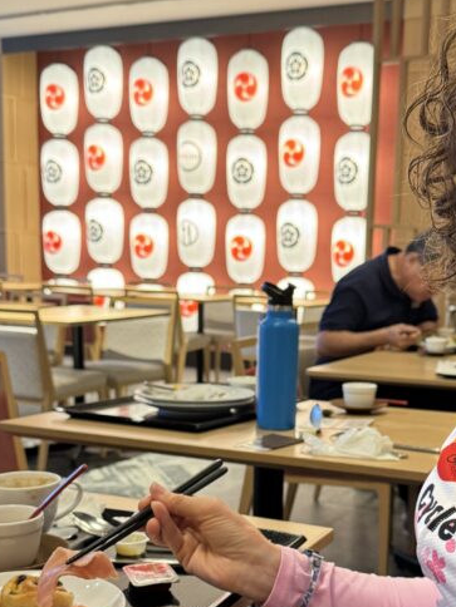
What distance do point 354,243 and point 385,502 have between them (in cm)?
664

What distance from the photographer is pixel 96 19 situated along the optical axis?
10.1 meters

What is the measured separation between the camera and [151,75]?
10.2 m

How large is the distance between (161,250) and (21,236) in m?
2.00

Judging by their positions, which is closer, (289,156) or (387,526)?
(387,526)

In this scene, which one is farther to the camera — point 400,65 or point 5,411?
point 400,65

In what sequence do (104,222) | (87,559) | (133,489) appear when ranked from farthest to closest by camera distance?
(104,222) → (133,489) → (87,559)

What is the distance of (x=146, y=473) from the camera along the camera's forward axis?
15.1 feet

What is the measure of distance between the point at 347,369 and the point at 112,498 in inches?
72.7

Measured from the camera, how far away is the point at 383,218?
29.3 feet

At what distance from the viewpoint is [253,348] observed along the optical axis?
3563 mm

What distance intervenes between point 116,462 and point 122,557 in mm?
3840

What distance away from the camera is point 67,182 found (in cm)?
1121

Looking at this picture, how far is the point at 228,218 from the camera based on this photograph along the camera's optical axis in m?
10.3

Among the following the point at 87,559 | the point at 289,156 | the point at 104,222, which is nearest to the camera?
the point at 87,559

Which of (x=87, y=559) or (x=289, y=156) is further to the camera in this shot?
(x=289, y=156)

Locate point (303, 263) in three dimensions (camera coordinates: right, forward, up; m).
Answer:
(0.83, 9.63, 0.42)

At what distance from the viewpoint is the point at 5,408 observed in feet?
6.96

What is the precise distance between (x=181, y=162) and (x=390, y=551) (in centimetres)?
767

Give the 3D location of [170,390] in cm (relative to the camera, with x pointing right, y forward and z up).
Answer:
(-13, 206, -21)

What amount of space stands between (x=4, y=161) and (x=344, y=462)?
10402mm

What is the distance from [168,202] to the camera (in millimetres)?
10713

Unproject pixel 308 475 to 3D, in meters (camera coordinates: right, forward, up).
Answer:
(0.25, 2.67, -0.54)
